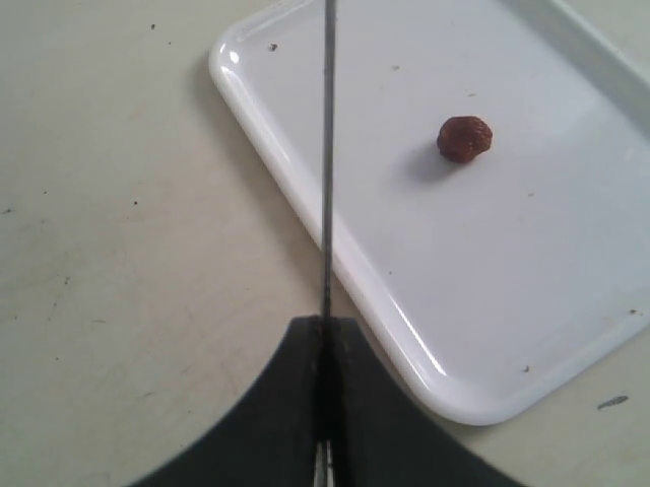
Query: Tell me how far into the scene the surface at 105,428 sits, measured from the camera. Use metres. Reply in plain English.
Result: It's roughly 0.230m from the lens.
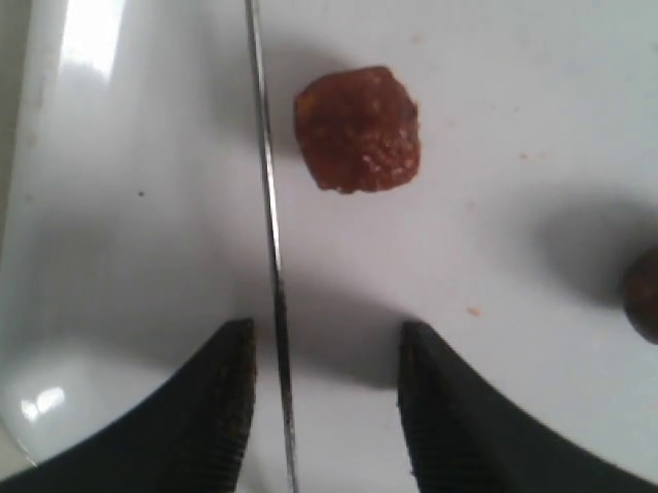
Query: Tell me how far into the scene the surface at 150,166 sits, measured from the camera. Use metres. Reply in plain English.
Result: It's roughly 0.110m from the lens.
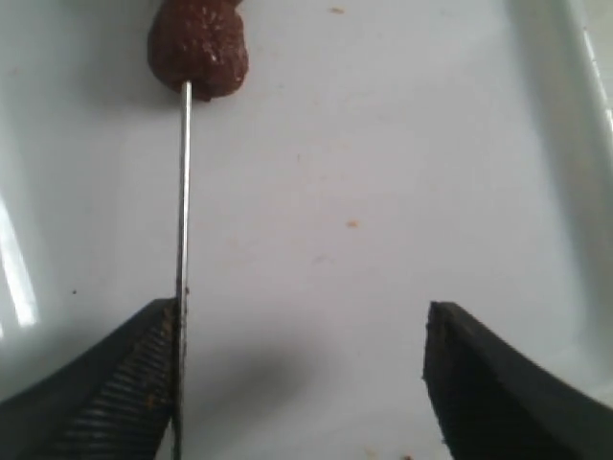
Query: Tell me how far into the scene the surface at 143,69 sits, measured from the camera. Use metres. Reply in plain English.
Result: It's roughly 0.137m from the lens.
